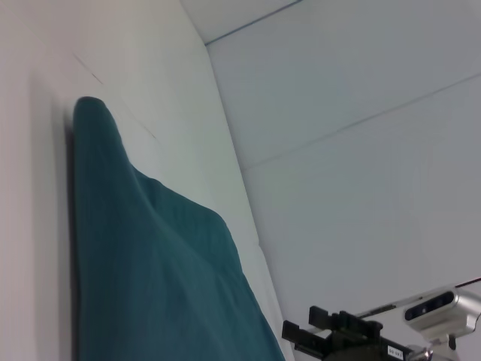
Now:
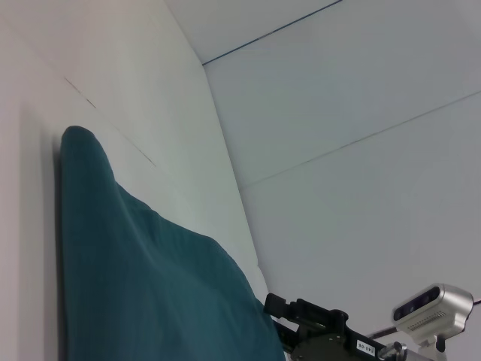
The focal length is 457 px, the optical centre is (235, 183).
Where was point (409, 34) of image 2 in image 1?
[414, 17]
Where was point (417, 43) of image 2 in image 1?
[421, 26]
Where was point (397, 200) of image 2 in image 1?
[396, 182]
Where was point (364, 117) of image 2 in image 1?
[366, 99]
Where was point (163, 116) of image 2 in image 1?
[167, 94]
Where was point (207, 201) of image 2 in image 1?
[209, 179]
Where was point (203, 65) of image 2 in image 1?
[205, 44]
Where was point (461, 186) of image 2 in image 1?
[461, 169]
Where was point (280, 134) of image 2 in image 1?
[282, 115]
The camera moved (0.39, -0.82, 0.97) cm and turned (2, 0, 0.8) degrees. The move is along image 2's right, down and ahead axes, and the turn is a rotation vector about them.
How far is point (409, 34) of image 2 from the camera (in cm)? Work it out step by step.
Match in image 1: (414, 17)
Lens distortion: small
Without the rotation = (414, 17) rotated by (-2, 0, -0.8) degrees = (410, 32)
Parallax in y = 32 - 34 = -2 px, too small to triangulate
Depth ~ 102.4 cm
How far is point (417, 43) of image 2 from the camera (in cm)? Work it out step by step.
Match in image 1: (421, 26)
Lens distortion: small
Without the rotation = (421, 26) rotated by (-2, 0, -0.8) degrees = (417, 41)
Parallax in y = 41 - 43 = -2 px, too small to triangulate
Depth ~ 101.0 cm
